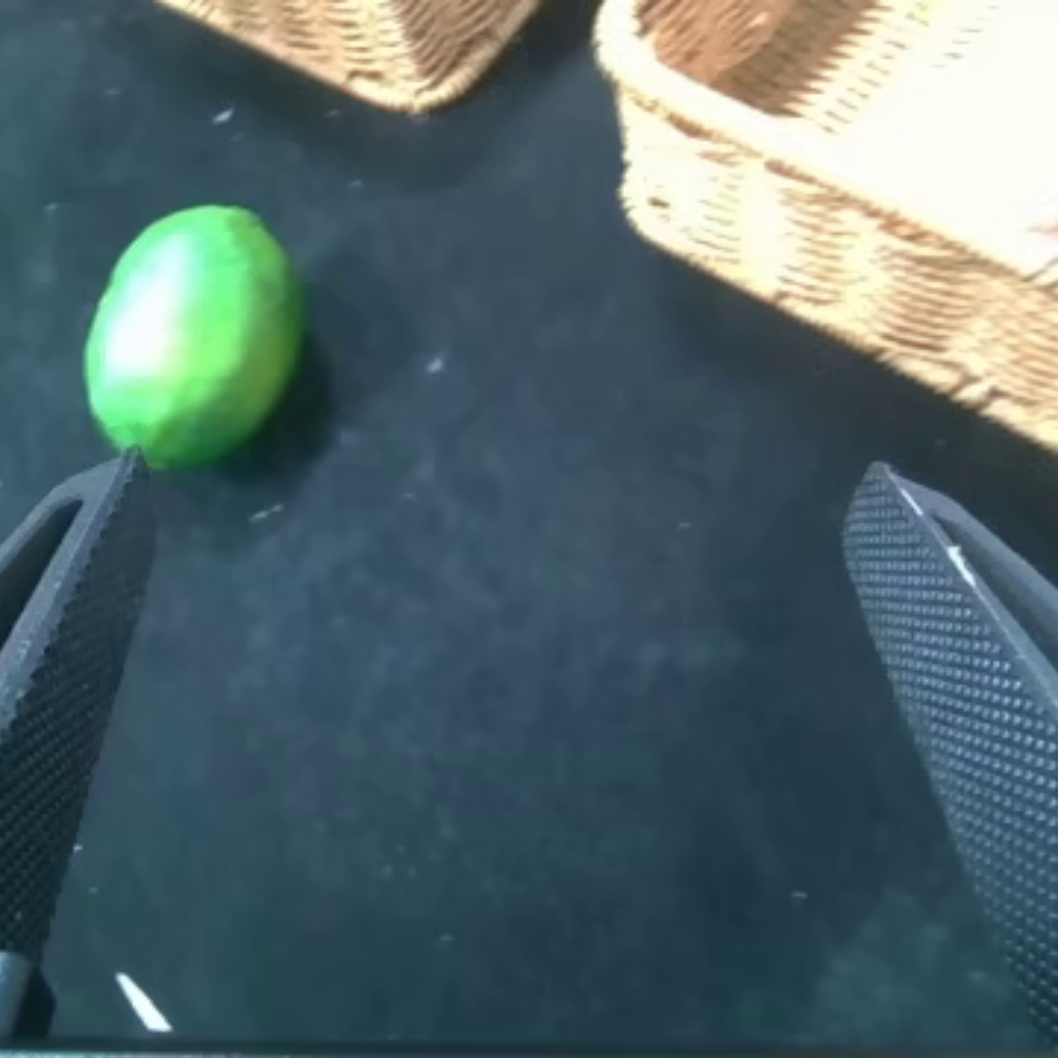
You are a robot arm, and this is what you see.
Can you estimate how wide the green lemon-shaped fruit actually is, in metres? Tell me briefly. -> About 0.063 metres.
